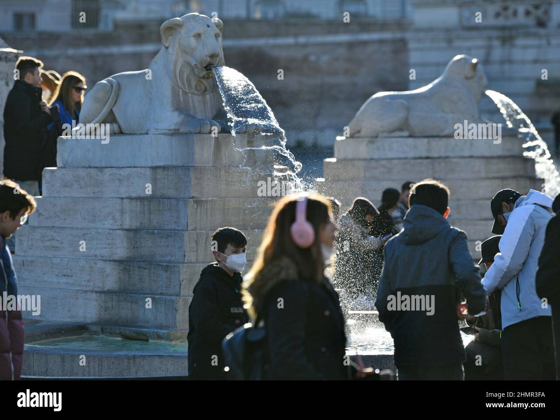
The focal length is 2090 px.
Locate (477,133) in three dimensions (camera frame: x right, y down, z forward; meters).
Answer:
(2.86, -1.11, 30.17)

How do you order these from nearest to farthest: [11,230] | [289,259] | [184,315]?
[289,259]
[11,230]
[184,315]

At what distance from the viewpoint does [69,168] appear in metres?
19.5

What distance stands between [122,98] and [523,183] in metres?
11.9

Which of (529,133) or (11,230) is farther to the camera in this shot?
(529,133)

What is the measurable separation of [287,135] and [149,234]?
129 ft

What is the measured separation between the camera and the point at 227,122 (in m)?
19.0

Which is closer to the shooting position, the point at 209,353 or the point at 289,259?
the point at 289,259

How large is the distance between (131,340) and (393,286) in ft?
19.6

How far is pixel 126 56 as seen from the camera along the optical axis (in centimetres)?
6988

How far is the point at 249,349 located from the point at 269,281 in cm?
31

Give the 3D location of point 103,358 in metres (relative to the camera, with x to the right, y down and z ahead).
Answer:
(-1.31, 1.10, 15.48)

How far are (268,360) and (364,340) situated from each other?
26.2 ft

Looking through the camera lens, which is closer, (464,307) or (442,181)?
(464,307)

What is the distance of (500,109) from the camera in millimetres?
32019

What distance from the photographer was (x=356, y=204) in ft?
63.3

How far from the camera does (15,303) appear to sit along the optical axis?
11.3 meters

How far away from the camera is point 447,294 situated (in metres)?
11.6

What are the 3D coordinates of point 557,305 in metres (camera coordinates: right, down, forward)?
(1.54, 0.53, 11.61)

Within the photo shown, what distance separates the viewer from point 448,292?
38.0 ft

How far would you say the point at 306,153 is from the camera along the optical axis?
1566 inches

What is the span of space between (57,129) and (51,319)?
4.01 meters

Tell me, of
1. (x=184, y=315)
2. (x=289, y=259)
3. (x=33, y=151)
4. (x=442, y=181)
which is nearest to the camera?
(x=289, y=259)
